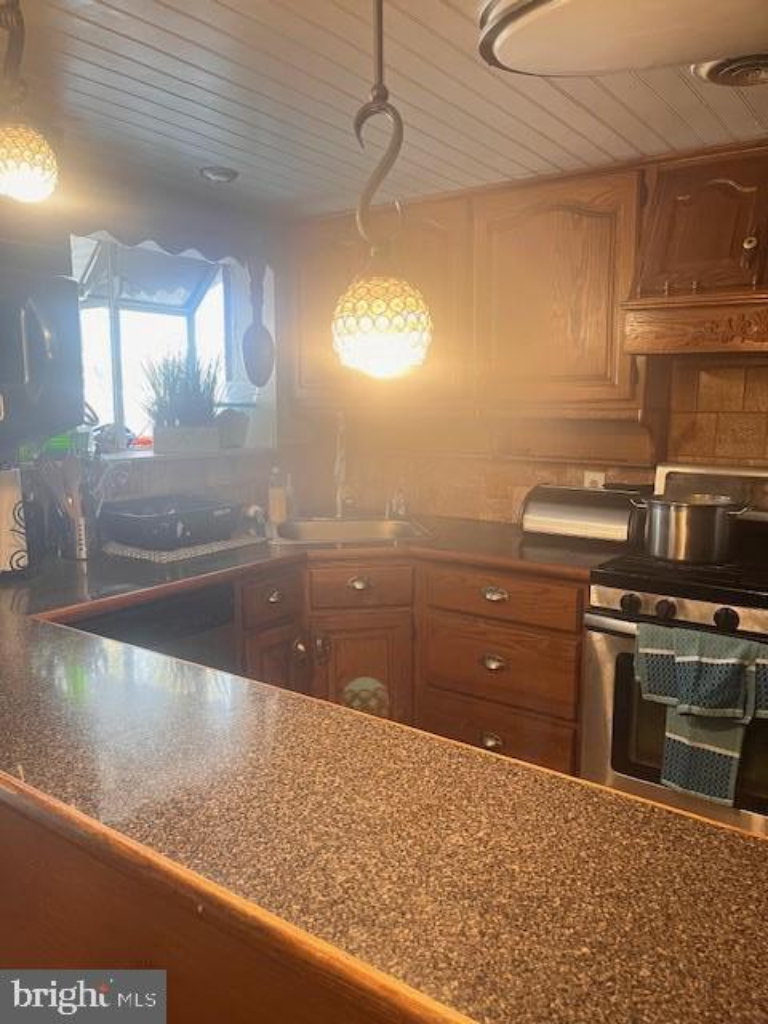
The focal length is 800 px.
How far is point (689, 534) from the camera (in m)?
2.28
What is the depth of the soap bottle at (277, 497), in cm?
317.2
